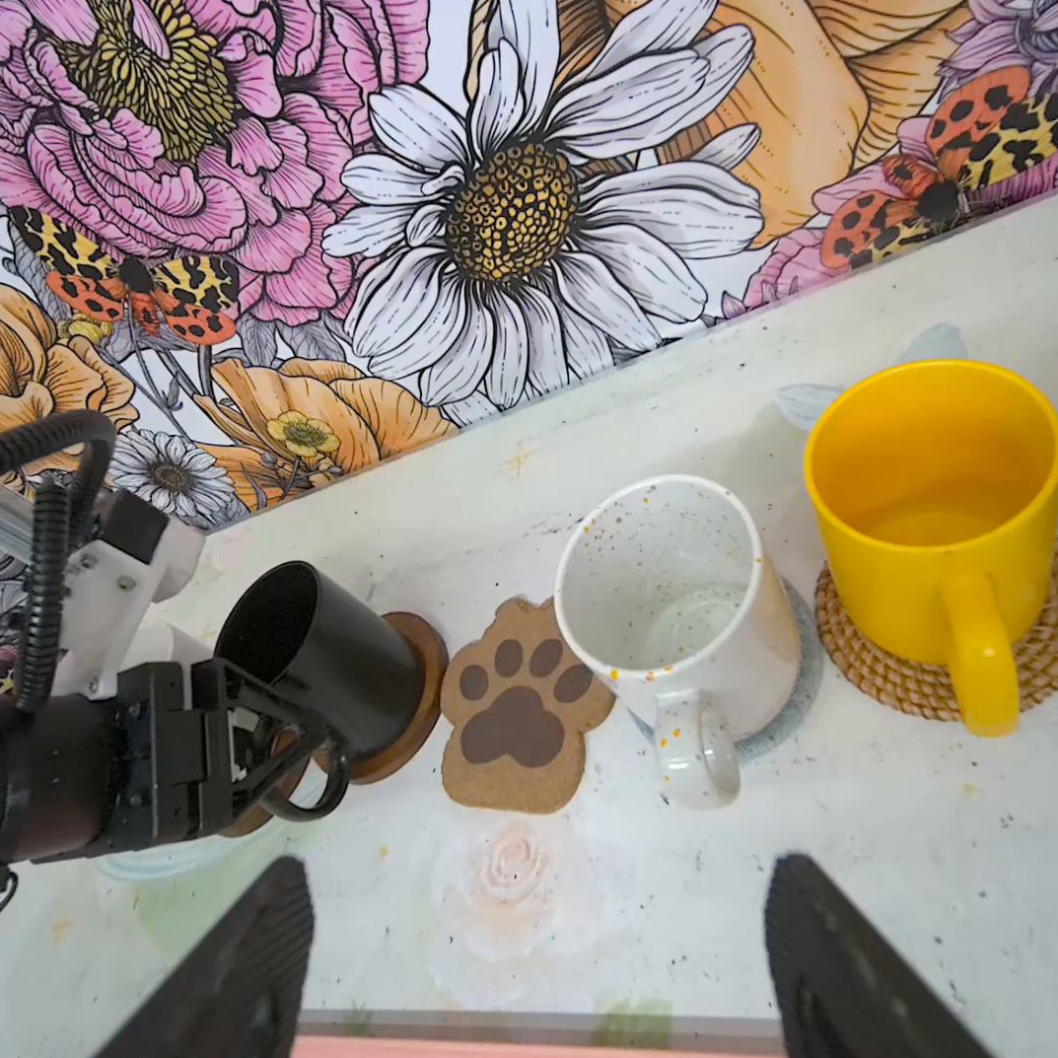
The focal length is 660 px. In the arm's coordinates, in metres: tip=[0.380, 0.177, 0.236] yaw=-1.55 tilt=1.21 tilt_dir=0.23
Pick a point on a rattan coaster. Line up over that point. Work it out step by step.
Rattan coaster: pixel (860, 667)
Going straight down, the gripper lands at: (826, 1015)
Gap right in the picture ≈ 0.050 m
Gap up in the picture ≈ 0.121 m
Picture right, in the arm's axes = (cos(yaw), sin(yaw)) = (cos(-1.55), sin(-1.55)) = (0.021, -1.000)
Picture up, in the arm's axes = (-sin(yaw), cos(yaw)) = (1.000, 0.021)
Move = gap right × picture right + gap up × picture up = 0.050 × (0.021, -1.000) + 0.121 × (1.000, 0.021) = (0.122, -0.047) m
New position = tip + move = (0.380, 0.177) + (0.122, -0.047) = (0.502, 0.130) m
Length of the move = √(0.122² + (-0.047)²) = 0.131 m
Lined up to begin with (within 0.02 m)? 0.131 ≥ 0.02, so no
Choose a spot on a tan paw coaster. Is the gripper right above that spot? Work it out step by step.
Tan paw coaster: pixel (523, 707)
Going straight down, the gripper lands at: (826, 1015)
Gap right in the picture ≈ -0.128 m
Gap up in the picture ≈ 0.141 m
Picture right, in the arm's axes = (cos(yaw), sin(yaw)) = (cos(-1.55), sin(-1.55)) = (0.021, -1.000)
Picture up, in the arm's axes = (-sin(yaw), cos(yaw)) = (1.000, 0.021)
Move = gap right × picture right + gap up × picture up = -0.128 × (0.021, -1.000) + 0.141 × (1.000, 0.021) = (0.138, 0.131) m
New position = tip + move = (0.380, 0.177) + (0.138, 0.131) = (0.518, 0.308) m
Length of the move = √(0.138² + 0.131²) = 0.190 m
Lined up (within 0.02 m)? 0.190 ≥ 0.02, so no
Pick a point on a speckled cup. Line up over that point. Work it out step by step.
Speckled cup: pixel (675, 604)
Going straight down, the gripper lands at: (826, 1015)
Gap right in the picture ≈ -0.028 m
Gap up in the picture ≈ 0.168 m
Picture right, in the arm's axes = (cos(yaw), sin(yaw)) = (cos(-1.55), sin(-1.55)) = (0.021, -1.000)
Picture up, in the arm's axes = (-sin(yaw), cos(yaw)) = (1.000, 0.021)
Move = gap right × picture right + gap up × picture up = -0.028 × (0.021, -1.000) + 0.168 × (1.000, 0.021) = (0.167, 0.032) m
New position = tip + move = (0.380, 0.177) + (0.167, 0.032) = (0.547, 0.209) m
Length of the move = √(0.167² + 0.032²) = 0.170 m
Lined up to begin with (within 0.02 m)? 0.170 ≥ 0.02, so no
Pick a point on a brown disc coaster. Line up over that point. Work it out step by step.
Brown disc coaster: pixel (427, 660)
Going straight down, the gripper lands at: (826, 1015)
Gap right in the picture ≈ -0.197 m
Gap up in the picture ≈ 0.185 m
Picture right, in the arm's axes = (cos(yaw), sin(yaw)) = (cos(-1.55), sin(-1.55)) = (0.021, -1.000)
Picture up, in the arm's axes = (-sin(yaw), cos(yaw)) = (1.000, 0.021)
Move = gap right × picture right + gap up × picture up = -0.197 × (0.021, -1.000) + 0.185 × (1.000, 0.021) = (0.181, 0.201) m
New position = tip + move = (0.380, 0.177) + (0.181, 0.201) = (0.561, 0.378) m
Length of the move = √(0.181² + 0.201²) = 0.270 m
Lined up to begin with (within 0.02 m)? 0.270 ≥ 0.02, so no
